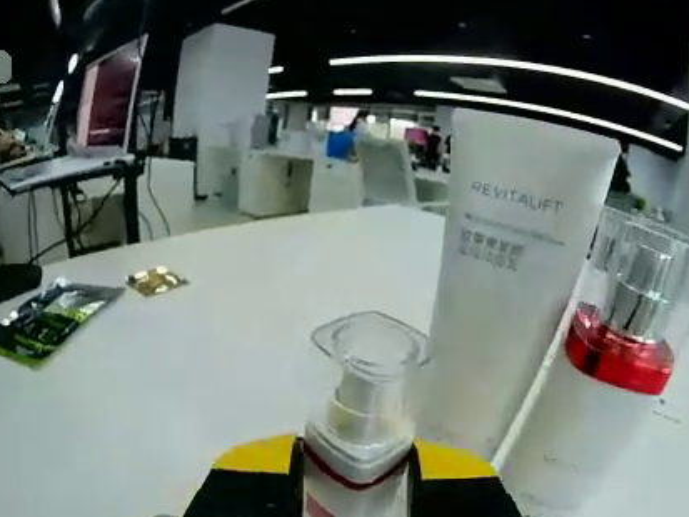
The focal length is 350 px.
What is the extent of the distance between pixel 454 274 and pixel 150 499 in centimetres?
18.4

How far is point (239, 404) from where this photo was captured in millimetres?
216

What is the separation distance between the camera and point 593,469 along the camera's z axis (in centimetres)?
8.0

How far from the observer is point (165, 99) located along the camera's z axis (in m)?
4.354

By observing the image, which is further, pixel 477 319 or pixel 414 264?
pixel 414 264

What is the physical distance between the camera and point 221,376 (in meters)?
0.242

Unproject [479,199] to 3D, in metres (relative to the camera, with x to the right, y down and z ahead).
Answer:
(0.044, -0.020, 0.110)

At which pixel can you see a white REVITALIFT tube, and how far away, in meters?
(514,279), 0.105 meters

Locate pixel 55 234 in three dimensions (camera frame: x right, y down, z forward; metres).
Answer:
(-1.373, -0.141, 1.262)

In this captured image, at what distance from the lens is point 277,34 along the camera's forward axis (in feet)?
13.929

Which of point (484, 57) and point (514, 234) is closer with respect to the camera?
point (514, 234)

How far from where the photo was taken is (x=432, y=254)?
0.598 meters

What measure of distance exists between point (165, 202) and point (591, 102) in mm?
5349

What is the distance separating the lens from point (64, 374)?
0.665 ft

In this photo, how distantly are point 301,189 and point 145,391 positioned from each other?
3.653 metres

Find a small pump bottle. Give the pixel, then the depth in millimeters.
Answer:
[361, 439], 86 millimeters

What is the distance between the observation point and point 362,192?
2070 millimetres

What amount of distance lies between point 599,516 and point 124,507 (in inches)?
10.67

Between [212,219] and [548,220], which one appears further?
[212,219]
